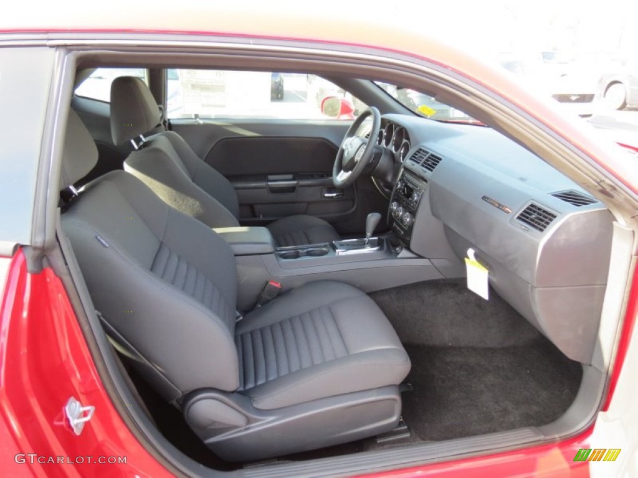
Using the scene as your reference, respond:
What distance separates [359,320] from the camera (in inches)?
63.9

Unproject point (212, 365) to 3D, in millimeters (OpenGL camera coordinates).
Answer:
(-284, -337, -1266)

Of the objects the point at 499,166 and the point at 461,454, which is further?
the point at 499,166

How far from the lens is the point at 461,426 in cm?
176

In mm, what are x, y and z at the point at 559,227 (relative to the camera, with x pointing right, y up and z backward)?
(645, 31, -1278)

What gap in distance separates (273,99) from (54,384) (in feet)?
9.04

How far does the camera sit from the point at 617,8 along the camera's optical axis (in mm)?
16328

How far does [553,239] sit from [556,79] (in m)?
5.47

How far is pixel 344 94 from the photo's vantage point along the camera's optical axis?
3156 mm

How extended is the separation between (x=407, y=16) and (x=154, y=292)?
88 centimetres

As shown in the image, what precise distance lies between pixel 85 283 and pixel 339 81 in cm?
232

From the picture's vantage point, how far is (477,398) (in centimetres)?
190

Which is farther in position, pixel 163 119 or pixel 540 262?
pixel 163 119

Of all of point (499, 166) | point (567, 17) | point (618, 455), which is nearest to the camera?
point (618, 455)

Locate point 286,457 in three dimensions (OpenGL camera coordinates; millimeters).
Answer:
(-104, -693, -1512)

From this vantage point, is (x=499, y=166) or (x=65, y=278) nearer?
(x=65, y=278)

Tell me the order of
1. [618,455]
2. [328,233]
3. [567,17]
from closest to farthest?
[618,455]
[328,233]
[567,17]

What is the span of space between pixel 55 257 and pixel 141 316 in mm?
334

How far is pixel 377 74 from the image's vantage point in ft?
3.25

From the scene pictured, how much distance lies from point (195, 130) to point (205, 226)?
163cm

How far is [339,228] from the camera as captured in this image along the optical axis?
3326mm

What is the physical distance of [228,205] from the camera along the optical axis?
275 cm

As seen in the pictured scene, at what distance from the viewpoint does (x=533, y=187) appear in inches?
59.3
